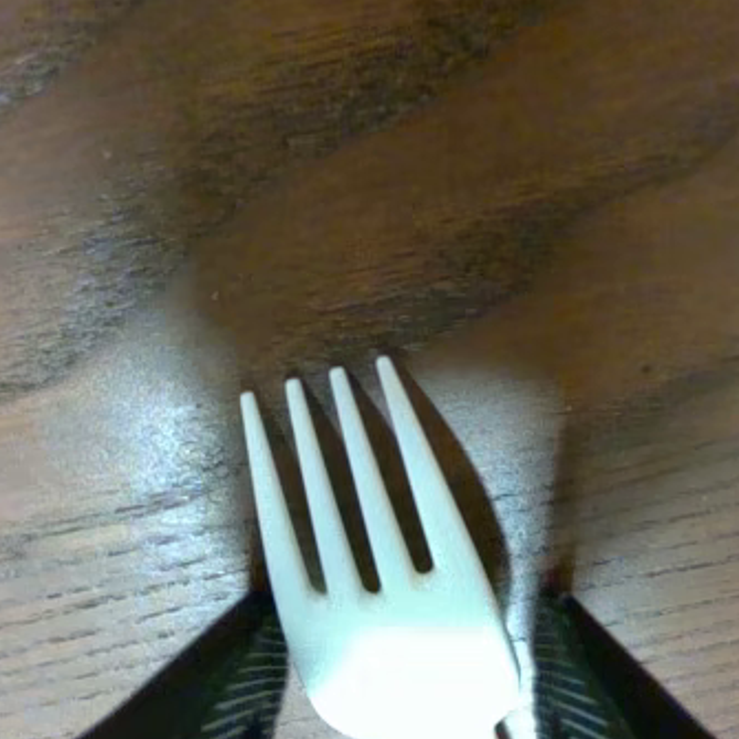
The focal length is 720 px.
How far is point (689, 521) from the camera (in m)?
0.086
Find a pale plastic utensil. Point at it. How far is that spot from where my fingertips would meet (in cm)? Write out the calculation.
Where the fingertips would meet: pixel (404, 647), depth ≈ 9.5 cm
Pale plastic utensil: pixel (400, 649), depth ≈ 8.1 cm
Ahead = object depth − fingertip depth = 8.1 − 9.5 = -1.4 cm
Right of the fingertips ≈ 0.0 cm
Down from the fingertips ≈ -0.5 cm
Distance = √(ahead² + right² + down²) = √((-1.4)² + 0.0² + (-0.5)²) = 1.5 cm
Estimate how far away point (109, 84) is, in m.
0.064
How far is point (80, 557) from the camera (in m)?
0.091
